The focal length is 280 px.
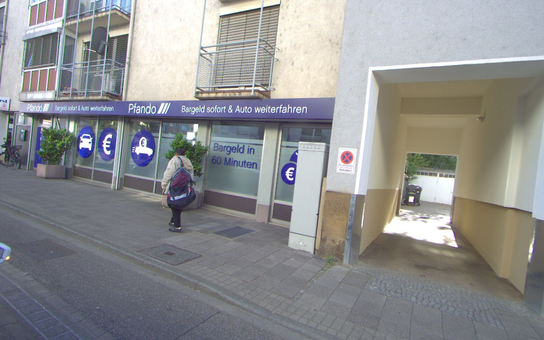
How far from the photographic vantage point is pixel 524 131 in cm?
482

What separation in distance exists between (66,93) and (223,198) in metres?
7.75

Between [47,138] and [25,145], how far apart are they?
444 cm

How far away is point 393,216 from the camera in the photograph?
1104 centimetres

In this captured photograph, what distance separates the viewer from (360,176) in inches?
179

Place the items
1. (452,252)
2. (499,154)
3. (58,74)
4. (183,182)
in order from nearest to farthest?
(183,182) → (499,154) → (452,252) → (58,74)

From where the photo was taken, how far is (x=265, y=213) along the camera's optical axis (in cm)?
694

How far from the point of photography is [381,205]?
7287 mm

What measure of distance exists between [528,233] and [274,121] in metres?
5.09

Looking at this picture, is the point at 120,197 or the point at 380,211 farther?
the point at 120,197

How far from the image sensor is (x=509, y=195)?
4899 millimetres

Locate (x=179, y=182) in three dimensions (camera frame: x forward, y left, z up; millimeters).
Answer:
(5177, 1729, -90)

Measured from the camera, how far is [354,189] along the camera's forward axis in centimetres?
456

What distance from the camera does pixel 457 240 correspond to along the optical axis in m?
8.11

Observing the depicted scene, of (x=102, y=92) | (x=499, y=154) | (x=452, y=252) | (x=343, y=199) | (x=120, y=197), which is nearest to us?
(x=343, y=199)

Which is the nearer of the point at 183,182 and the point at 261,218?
the point at 183,182

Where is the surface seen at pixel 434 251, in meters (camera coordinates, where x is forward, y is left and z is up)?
(6.32, -3.64, -1.61)

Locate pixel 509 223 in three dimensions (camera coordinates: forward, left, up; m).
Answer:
(4.93, -4.17, -0.79)

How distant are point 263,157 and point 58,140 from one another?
8922 mm

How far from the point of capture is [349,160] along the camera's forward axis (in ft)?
15.2

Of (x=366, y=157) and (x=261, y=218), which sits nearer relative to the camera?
(x=366, y=157)

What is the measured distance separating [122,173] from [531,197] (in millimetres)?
10629

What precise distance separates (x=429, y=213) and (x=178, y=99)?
15.0 metres
